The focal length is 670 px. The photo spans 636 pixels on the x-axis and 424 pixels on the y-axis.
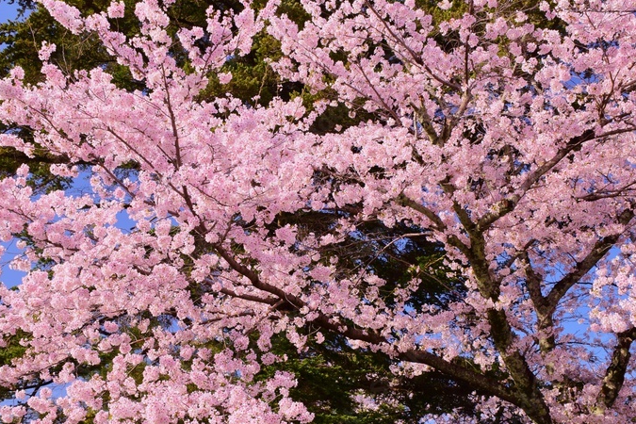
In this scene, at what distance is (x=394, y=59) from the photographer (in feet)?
39.8

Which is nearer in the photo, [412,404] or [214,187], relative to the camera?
[214,187]

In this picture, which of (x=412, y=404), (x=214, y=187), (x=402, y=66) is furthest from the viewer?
(x=412, y=404)

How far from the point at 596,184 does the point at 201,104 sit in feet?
17.1

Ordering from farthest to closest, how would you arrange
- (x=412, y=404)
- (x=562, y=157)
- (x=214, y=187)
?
(x=412, y=404), (x=562, y=157), (x=214, y=187)

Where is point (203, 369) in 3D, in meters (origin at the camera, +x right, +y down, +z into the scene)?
(-1.28, 1.77, 7.35)

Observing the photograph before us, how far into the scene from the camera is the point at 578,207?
7710 millimetres

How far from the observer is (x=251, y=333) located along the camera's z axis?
9.39 metres

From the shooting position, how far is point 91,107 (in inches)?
221

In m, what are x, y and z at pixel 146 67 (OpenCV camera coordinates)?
(-1.87, -1.57, 7.26)

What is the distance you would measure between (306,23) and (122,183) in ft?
11.4

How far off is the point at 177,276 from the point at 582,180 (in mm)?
4919

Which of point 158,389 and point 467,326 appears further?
point 467,326

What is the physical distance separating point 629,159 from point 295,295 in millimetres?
4081

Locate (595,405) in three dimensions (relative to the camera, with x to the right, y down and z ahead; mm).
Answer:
(3587, 2512, 8661)

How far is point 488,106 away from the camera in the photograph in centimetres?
857

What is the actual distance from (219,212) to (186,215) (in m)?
0.29

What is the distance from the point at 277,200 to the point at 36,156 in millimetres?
7340

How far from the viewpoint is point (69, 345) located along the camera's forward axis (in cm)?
674

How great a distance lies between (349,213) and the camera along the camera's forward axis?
32.3ft

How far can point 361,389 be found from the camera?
11.2 m

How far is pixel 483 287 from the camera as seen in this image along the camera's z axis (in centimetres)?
711

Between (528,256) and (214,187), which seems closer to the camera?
(214,187)
